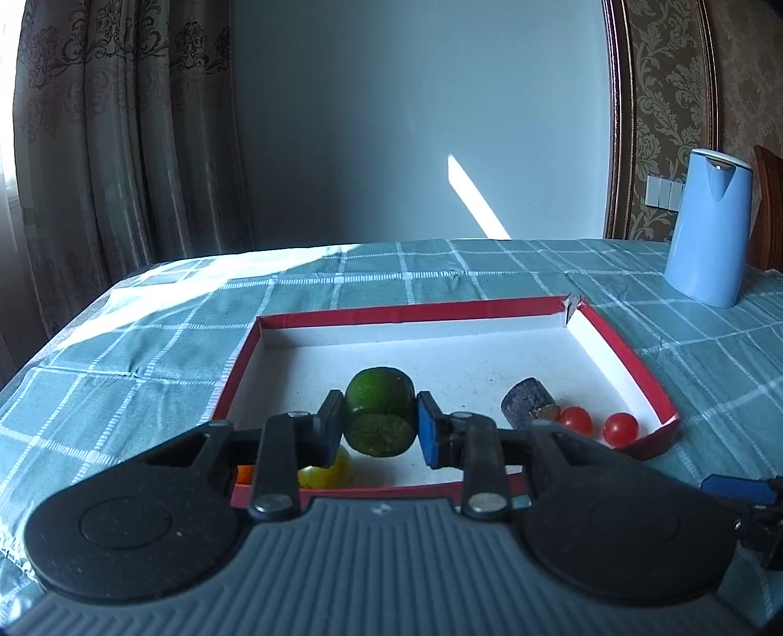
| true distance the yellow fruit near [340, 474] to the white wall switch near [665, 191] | 1147 mm |
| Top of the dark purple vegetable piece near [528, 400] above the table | 32 mm |
